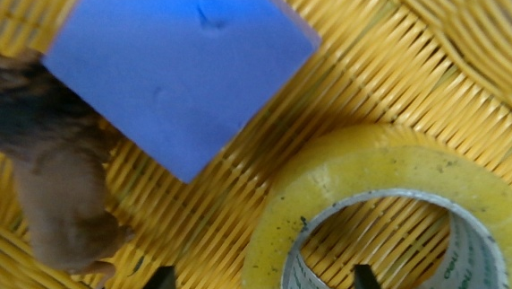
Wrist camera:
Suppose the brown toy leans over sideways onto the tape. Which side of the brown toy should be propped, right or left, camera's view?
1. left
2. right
2
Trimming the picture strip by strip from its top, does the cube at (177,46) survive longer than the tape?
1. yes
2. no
2
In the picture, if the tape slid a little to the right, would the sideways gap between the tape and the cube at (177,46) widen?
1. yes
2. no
1
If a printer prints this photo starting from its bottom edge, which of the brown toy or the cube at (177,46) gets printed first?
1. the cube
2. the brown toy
2
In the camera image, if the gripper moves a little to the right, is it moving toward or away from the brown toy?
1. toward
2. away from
2
